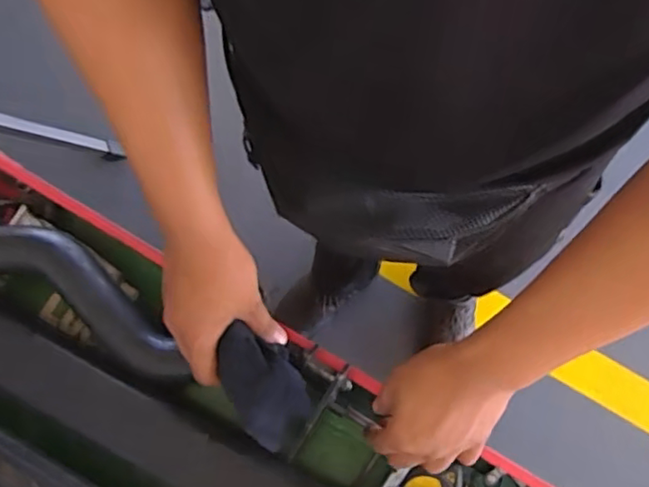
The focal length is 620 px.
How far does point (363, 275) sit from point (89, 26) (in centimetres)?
85.9

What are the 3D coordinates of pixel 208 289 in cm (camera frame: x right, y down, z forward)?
(-9.1, 4.0, 51.9)

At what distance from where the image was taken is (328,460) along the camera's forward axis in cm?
63.3

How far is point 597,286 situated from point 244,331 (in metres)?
0.31

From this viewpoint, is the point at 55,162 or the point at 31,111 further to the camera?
the point at 31,111

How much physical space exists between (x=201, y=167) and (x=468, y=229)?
0.21 m

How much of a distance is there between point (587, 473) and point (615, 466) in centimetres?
7.1

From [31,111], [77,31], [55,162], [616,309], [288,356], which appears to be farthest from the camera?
[31,111]

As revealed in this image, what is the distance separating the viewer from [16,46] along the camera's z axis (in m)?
1.98

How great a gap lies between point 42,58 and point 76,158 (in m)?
0.57

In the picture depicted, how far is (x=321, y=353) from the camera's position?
0.59 m

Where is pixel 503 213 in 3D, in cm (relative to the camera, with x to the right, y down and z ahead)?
(14.9, -2.3, 50.3)

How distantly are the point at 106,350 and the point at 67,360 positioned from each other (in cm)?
3.5

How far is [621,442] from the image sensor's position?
136.5cm

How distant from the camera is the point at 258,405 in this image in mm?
517

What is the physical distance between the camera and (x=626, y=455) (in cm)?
134.3

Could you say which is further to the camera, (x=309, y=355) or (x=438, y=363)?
(x=309, y=355)

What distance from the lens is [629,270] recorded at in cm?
31.8

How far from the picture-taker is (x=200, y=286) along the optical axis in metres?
0.52

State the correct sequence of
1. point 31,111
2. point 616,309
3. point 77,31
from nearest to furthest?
point 616,309, point 77,31, point 31,111

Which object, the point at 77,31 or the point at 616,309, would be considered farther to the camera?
the point at 77,31

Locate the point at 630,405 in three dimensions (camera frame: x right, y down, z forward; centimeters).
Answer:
(75.4, 39.6, 138.6)

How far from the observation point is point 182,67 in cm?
44.7
